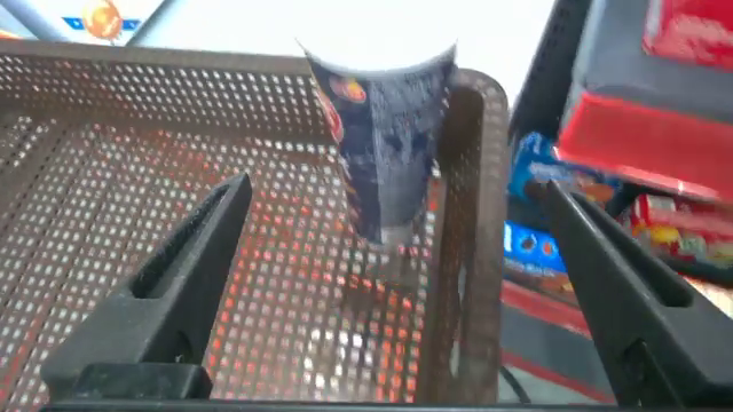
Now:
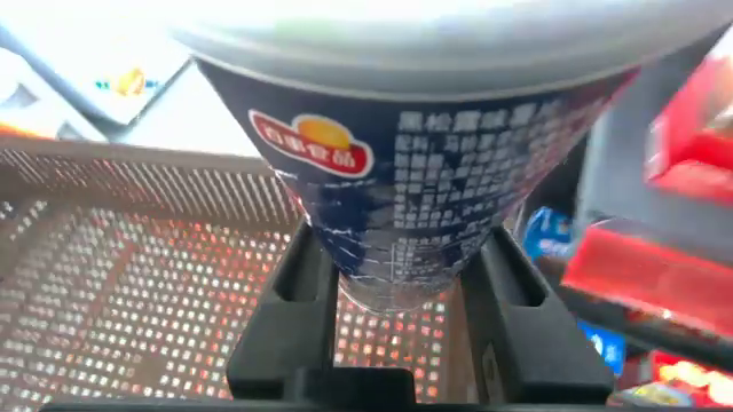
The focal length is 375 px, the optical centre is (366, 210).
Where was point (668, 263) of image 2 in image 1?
[660, 126]
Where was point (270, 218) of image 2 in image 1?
[262, 123]
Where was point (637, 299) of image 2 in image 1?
[631, 166]
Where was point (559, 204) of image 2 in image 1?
[551, 127]
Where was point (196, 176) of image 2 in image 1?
[183, 78]
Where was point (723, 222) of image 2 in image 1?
[717, 84]
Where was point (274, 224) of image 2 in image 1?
[265, 131]
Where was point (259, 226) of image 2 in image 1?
[250, 134]
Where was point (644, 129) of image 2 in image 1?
[645, 1]
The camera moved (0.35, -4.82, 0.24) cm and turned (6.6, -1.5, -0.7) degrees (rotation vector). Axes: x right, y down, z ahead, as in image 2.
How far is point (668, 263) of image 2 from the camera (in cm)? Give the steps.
In image 1: (660, 126)
Lens distortion: small
Corrected for the turn = (660, 126) rotated by (-6.6, 1.5, 0.7) degrees = (671, 173)
Disparity in y = 173 − 263 = -90 px
Pixels from centre = 173 − 210 = -37 px
Depth = (focal length × move down − pixels from centre × move ahead) / disparity = (375 × (-4.82) − (-37) × 0.24) / (-90) = (-1807.5 − (-8.88)) / (-90) = -1798.62 / (-90) = 20.0 cm
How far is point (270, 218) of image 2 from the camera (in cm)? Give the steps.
In image 1: (262, 123)
Lens distortion: small
Corrected for the turn = (262, 123) rotated by (-6.6, 1.5, 0.7) degrees = (275, 167)
Disparity in y = 167 − 218 = -51 px
Pixels from centre = 167 − 210 = -43 px
Depth = (focal length × move down − pixels from centre × move ahead) / disparity = (375 × (-4.82) − (-43) × 0.24) / (-51) = (-1807.5 − (-10.32)) / (-51) = -1797.18 / (-51) = 35.2 cm
